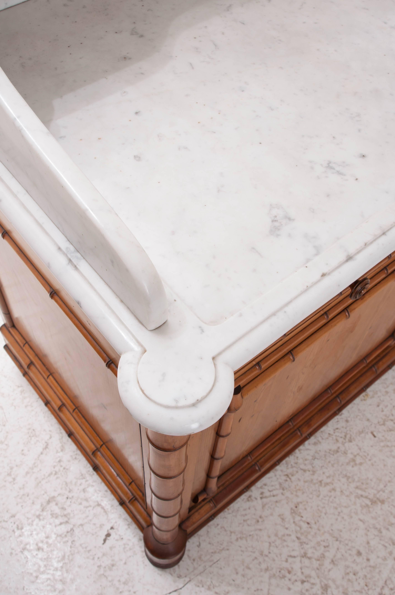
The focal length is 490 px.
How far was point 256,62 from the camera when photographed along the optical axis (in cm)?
83

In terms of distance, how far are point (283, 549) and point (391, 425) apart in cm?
43

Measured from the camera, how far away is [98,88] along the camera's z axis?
0.76 meters

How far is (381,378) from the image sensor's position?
133 cm

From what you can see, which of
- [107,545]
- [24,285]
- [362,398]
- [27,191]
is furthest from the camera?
[362,398]

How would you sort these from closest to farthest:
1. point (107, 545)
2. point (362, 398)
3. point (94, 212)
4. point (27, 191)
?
point (94, 212)
point (27, 191)
point (107, 545)
point (362, 398)

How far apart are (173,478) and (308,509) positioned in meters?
0.58

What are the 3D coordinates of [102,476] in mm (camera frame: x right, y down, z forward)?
(-218, 410, 1118)

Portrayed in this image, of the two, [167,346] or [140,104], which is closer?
[167,346]

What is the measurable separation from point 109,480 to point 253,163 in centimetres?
77

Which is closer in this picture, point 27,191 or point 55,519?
point 27,191

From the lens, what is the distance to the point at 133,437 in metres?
0.80

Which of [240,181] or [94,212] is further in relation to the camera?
[240,181]

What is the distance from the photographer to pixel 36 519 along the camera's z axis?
1090 millimetres

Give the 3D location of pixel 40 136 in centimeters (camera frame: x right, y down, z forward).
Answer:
(-17, -17, 52)

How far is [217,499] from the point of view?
1047 millimetres

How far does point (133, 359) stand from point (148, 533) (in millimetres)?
641

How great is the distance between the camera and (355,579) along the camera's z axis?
105cm

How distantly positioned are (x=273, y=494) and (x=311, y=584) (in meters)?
0.19

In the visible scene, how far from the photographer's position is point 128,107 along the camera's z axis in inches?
29.2

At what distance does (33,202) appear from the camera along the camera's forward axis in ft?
2.02

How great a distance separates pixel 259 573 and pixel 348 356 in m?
0.51

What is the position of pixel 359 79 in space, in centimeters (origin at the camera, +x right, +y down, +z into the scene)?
(28, -37, 83)
